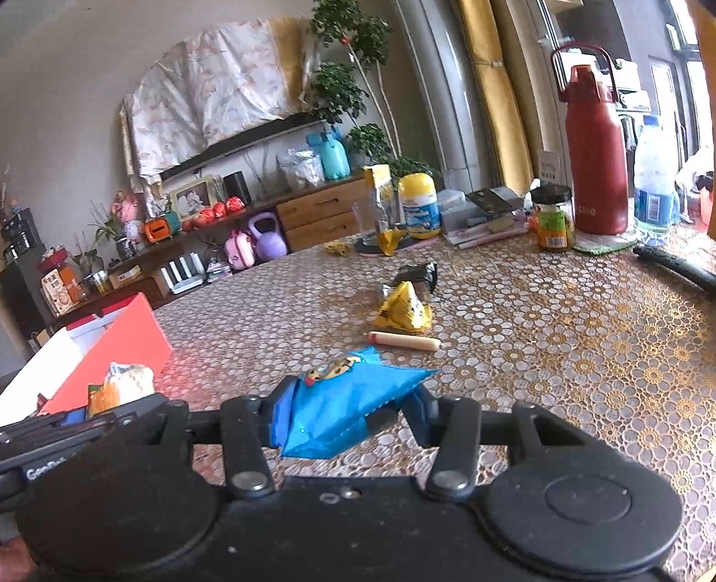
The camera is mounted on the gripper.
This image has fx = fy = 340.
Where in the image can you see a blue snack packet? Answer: 345,410
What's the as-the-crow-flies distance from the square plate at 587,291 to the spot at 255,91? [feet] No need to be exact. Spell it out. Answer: not in view
